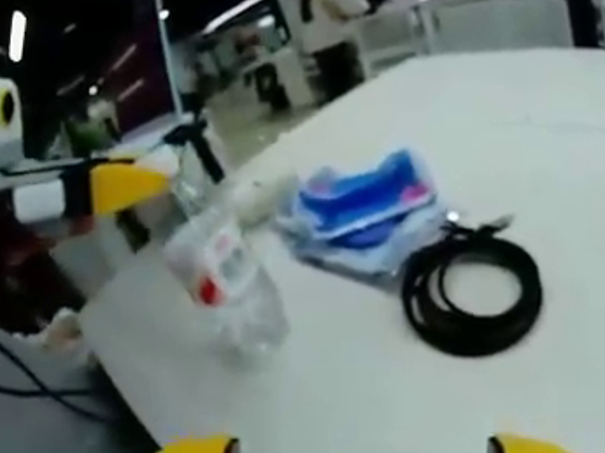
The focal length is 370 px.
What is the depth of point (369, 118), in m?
0.67
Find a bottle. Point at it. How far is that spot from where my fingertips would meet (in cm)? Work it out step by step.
Where the fingertips would meet: at (382, 426), depth ≈ 12.8 cm
Bottle: at (211, 257), depth ≈ 24.1 cm
Ahead = object depth - fingertip depth = 24.1 - 12.8 = 11.3 cm
Right of the fingertips ≈ -10.7 cm
Down from the fingertips ≈ -6.7 cm
Straight-line distance = √(ahead² + right² + down²) = √(11.3² + (-10.7)² + (-6.7)²) = 16.9 cm
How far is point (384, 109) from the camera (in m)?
0.69
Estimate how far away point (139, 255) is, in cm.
55.9
